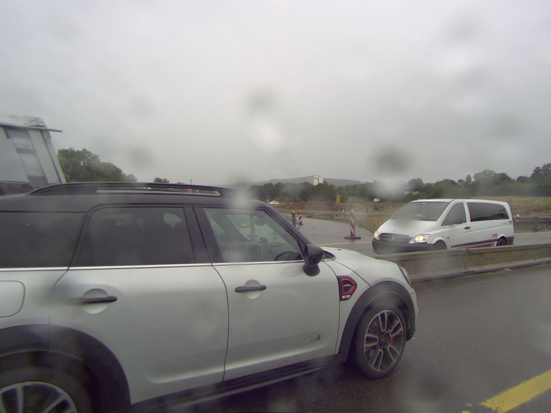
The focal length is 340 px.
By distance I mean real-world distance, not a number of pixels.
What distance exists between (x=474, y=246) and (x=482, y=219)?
8.96ft

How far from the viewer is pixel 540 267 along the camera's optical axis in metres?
9.25

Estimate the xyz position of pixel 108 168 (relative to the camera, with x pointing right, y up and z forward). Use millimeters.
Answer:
(-3902, 849, 7775)

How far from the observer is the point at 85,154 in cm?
737

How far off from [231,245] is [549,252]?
12.6 meters

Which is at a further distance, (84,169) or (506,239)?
(506,239)

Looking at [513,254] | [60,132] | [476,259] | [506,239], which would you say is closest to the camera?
[60,132]

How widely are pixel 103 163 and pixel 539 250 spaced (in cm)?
1257

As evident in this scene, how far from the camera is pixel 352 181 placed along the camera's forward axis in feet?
58.3

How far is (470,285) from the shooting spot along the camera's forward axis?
28.5 feet

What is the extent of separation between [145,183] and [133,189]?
4.5 inches

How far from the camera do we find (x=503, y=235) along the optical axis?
446 inches

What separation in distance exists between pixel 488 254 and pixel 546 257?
346 centimetres

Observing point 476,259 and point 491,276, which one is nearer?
point 491,276

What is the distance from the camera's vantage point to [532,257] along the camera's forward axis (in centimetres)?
1026

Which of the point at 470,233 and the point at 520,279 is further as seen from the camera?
the point at 470,233

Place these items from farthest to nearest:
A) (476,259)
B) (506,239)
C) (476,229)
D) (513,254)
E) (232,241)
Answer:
(506,239), (476,229), (513,254), (476,259), (232,241)

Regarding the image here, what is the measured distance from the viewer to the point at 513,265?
952 centimetres

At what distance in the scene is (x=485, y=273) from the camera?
870cm

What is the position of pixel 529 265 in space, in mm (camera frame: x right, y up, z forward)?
(7173, -1611, 9854)

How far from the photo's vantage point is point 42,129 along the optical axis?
23.0 ft

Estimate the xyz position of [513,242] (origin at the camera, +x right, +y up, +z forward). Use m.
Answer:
(6.46, -0.94, 9.46)

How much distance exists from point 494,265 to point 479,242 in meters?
2.00
